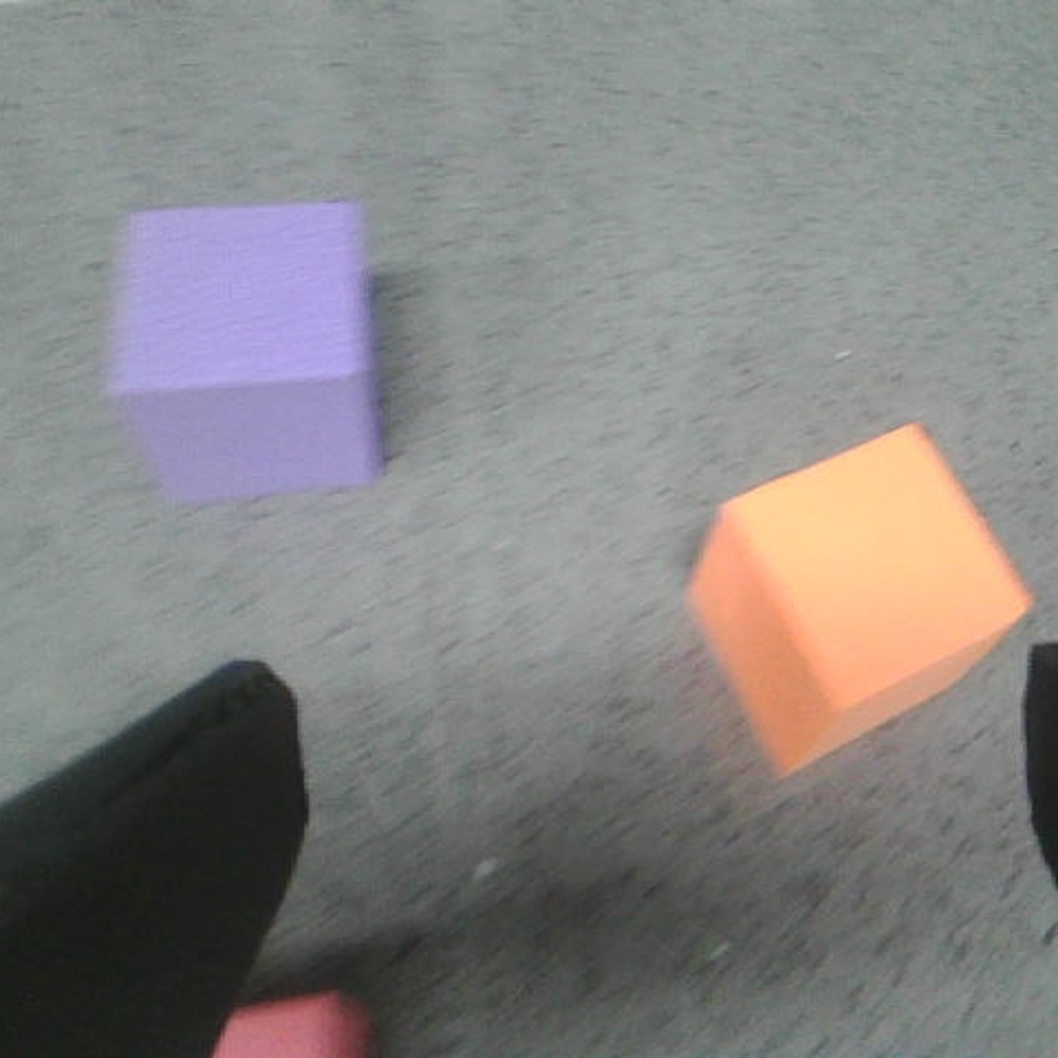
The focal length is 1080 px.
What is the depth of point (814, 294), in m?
0.39
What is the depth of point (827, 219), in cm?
40.3
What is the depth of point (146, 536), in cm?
31.0
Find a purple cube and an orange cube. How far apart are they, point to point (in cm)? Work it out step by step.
Purple cube: at (245, 344), depth ≈ 27.7 cm
Orange cube: at (860, 587), depth ≈ 26.4 cm
Offset across the image ≈ 16.6 cm
Depth offset = 27.7 − 26.4 = 1.3 cm
Distance = √(offset across the image² + depth offset²) = √(16.6² + 1.3²) = 16.7 cm
